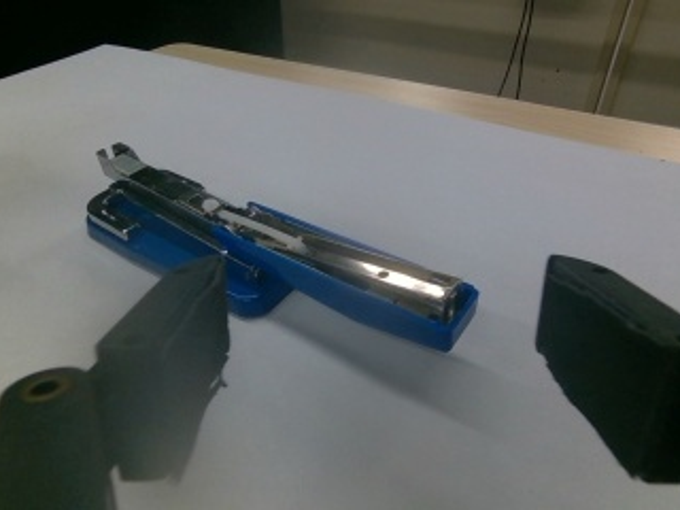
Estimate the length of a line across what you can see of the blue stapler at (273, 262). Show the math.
Physical span ~ 4.6 cm
Endpoints: (252, 316), (292, 217)
Span in pixels = sqrt((292 - 252)**2 + (316 - 217)**2) = 107 px
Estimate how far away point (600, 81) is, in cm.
125.8
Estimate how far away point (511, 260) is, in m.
0.221
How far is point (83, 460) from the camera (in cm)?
5.1
